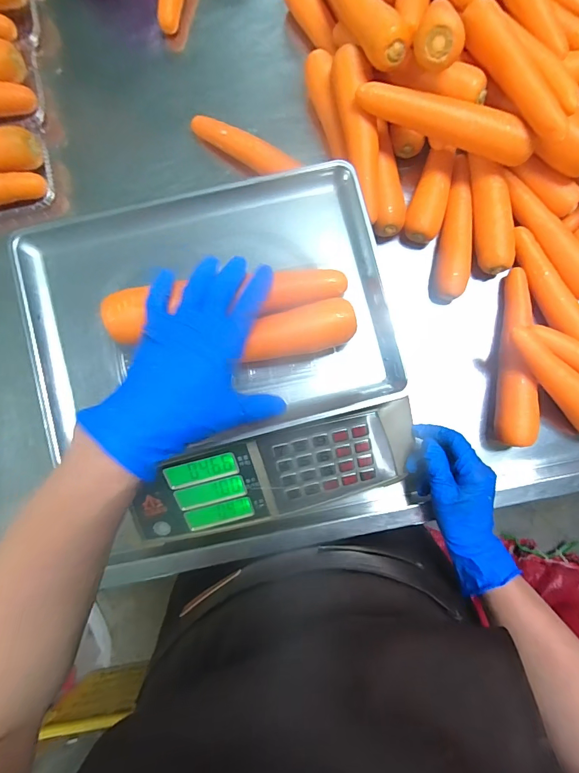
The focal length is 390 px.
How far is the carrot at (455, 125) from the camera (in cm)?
43.0
